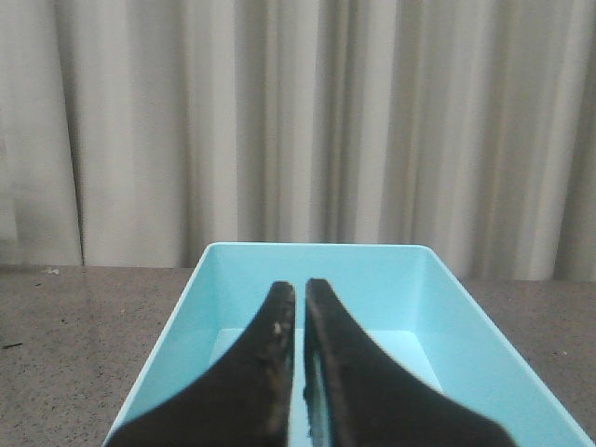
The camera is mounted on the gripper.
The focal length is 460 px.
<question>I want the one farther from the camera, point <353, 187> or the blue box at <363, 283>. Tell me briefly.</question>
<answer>Point <353, 187>.</answer>
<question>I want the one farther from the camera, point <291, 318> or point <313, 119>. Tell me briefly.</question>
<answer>Point <313, 119>.</answer>
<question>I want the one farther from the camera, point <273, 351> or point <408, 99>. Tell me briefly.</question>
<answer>Point <408, 99>.</answer>
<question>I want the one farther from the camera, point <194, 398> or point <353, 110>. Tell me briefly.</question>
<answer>Point <353, 110>.</answer>
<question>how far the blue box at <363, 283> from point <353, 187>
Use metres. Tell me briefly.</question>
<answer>0.210 m</answer>
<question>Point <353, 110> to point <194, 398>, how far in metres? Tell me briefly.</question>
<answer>Somewhere around 0.624 m.</answer>
